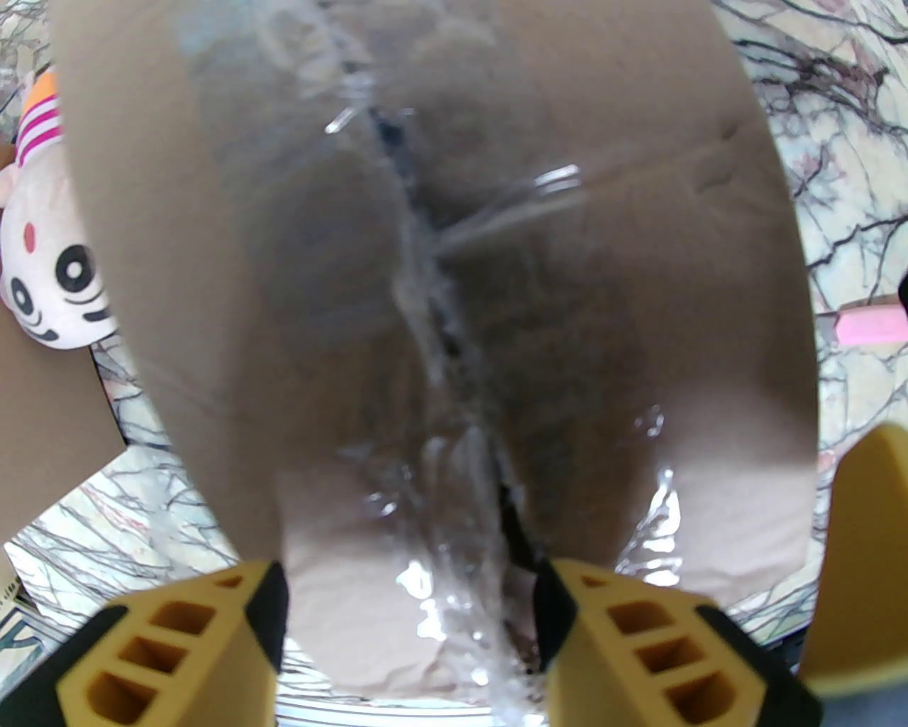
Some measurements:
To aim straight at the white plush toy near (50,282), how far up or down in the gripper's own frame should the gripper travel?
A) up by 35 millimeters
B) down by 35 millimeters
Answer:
A)
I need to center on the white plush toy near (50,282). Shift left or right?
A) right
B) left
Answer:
B)
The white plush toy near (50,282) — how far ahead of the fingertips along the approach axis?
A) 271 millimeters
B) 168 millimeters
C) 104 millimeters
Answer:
C)
